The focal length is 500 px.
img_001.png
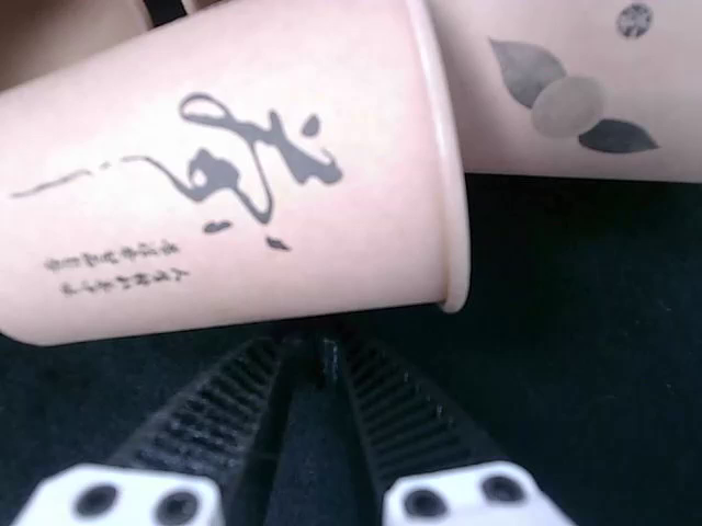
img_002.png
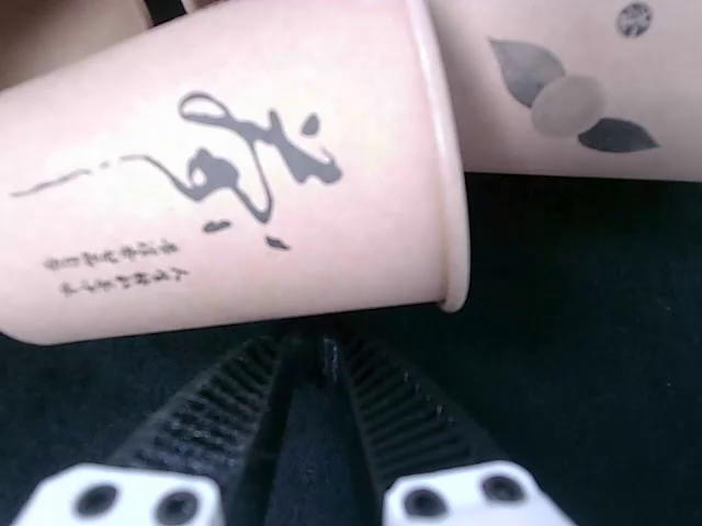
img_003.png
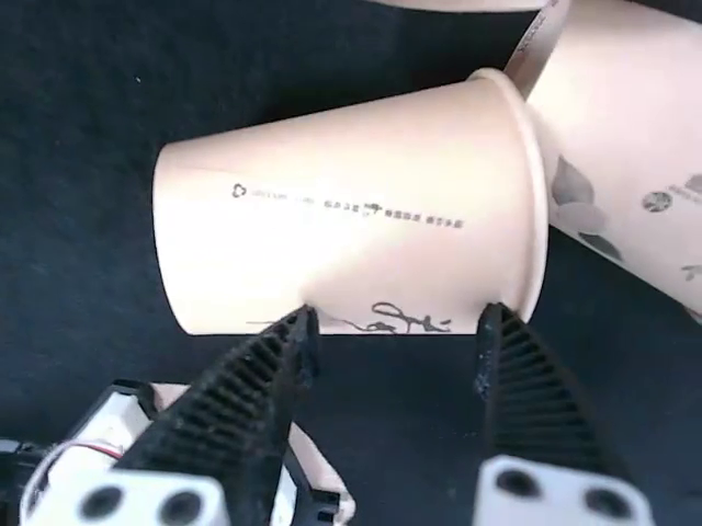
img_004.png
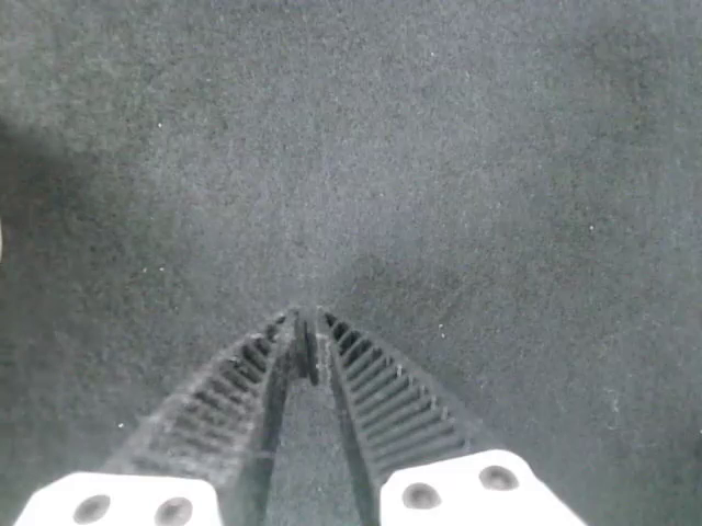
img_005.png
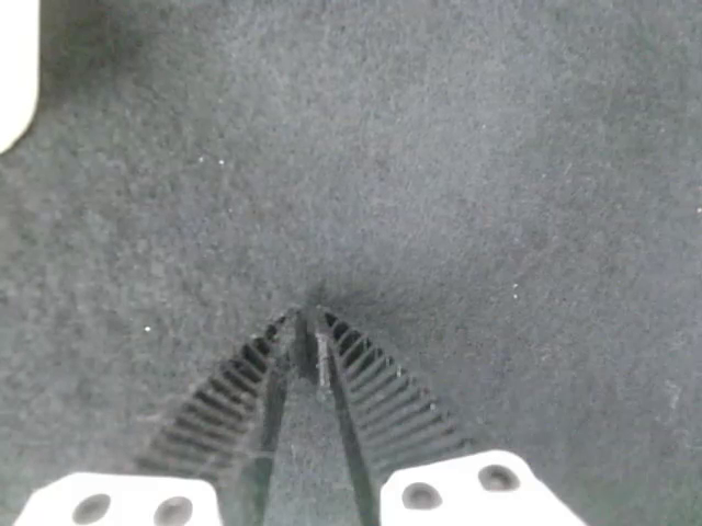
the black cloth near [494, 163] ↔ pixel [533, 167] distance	10mm.
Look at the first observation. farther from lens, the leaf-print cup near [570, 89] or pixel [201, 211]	The leaf-print cup near [570, 89].
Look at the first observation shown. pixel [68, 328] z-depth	95mm.
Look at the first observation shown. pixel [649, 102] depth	100mm.
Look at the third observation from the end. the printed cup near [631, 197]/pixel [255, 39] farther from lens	Pixel [255, 39].
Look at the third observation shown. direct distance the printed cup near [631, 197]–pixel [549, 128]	27mm.
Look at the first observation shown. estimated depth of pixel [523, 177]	147mm.
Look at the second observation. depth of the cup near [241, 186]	82mm.
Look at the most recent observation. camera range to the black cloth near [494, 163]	125mm.
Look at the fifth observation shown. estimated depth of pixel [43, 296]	118mm.
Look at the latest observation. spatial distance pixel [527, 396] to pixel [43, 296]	124mm.
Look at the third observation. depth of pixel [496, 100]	124mm.
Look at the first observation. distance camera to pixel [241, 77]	76mm.
